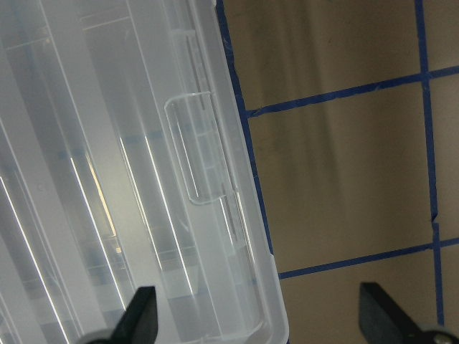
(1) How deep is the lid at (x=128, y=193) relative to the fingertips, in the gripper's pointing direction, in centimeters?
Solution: 19.3 cm or so.
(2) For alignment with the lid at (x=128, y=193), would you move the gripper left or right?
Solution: The answer is left.
